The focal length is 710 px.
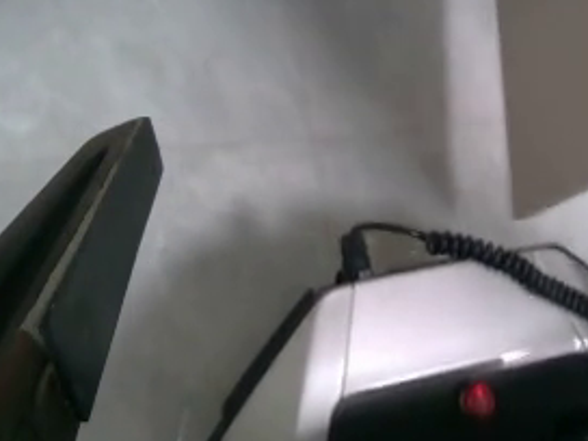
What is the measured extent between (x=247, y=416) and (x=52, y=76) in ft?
1.601

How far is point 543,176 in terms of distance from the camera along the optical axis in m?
0.856

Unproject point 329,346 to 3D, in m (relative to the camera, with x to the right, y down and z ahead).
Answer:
(0.030, 0.103, 0.587)

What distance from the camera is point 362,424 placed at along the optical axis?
58.3cm

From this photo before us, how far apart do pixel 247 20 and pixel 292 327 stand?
0.473 meters

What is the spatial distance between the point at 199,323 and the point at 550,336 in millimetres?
391

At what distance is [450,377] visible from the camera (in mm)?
602

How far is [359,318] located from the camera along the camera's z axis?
596mm

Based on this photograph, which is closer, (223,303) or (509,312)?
(509,312)

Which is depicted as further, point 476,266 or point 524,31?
point 524,31

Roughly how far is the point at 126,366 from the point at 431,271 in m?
0.370

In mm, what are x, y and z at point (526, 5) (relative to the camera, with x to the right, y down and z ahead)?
(292, -271, 847)

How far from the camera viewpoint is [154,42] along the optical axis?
2.892 feet

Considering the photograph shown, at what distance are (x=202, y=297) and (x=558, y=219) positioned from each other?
48.4cm

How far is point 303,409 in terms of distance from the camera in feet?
1.879

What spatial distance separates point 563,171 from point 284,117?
1.149 feet

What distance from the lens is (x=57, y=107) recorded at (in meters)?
0.842

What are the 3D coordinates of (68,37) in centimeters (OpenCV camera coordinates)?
(-26.9, -22.0, 86.2)

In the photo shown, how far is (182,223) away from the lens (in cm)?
84.2

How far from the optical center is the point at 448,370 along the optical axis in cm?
60.2

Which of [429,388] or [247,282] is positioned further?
[247,282]
